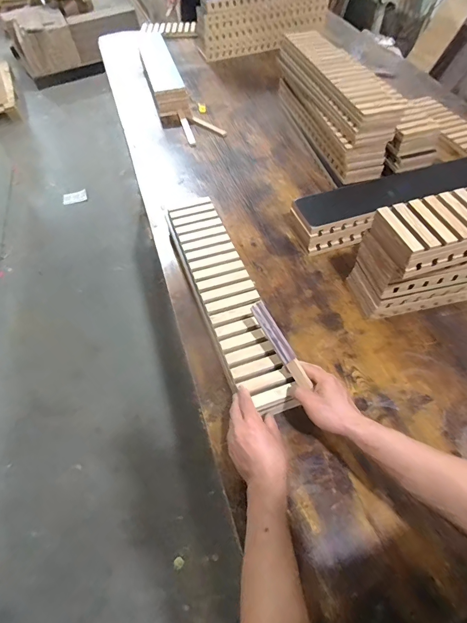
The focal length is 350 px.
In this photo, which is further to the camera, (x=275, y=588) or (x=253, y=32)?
(x=253, y=32)

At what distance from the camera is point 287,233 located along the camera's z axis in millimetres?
933

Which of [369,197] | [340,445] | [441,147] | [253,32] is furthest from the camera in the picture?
[253,32]

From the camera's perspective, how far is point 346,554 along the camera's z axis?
51.0cm

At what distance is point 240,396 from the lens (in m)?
0.579

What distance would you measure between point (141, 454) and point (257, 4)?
1.964m

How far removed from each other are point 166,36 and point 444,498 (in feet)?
6.872

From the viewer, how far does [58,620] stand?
1117 millimetres

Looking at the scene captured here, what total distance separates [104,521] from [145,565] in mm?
217

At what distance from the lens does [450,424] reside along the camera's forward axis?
0.614m

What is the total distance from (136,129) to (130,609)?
5.331ft

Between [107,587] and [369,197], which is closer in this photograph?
[369,197]

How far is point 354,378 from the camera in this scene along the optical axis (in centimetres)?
68.2

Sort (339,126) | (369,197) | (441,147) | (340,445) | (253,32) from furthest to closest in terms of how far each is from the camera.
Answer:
(253,32) → (441,147) → (339,126) → (369,197) → (340,445)

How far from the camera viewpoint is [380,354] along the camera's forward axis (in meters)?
0.707

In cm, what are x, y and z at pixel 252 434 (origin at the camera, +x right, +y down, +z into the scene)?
(2.7, 17.8, 50.9)

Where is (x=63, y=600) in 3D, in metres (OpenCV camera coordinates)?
(-0.554, 0.945, 1.150)

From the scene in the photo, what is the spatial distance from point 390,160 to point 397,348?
0.610m

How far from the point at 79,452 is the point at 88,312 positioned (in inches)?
29.42

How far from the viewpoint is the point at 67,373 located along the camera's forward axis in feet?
5.334

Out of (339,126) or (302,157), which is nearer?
(339,126)

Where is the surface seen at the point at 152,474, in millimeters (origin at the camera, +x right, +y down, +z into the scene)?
(-330, 663, 1433)

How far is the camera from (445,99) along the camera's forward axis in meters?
1.349
